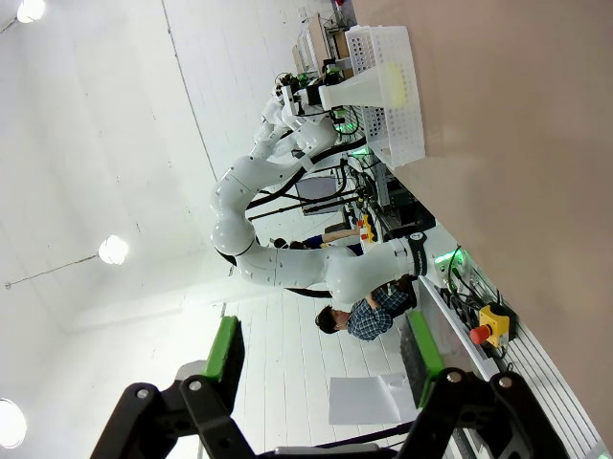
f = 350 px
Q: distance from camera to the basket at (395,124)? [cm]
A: 62.7 centimetres.
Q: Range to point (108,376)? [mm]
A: 2968 millimetres.
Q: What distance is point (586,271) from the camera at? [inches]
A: 10.4 inches.
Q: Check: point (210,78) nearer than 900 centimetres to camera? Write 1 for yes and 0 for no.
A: 1
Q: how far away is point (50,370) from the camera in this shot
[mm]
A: 3023 millimetres.
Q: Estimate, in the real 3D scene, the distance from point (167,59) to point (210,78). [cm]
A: 59.9 centimetres.
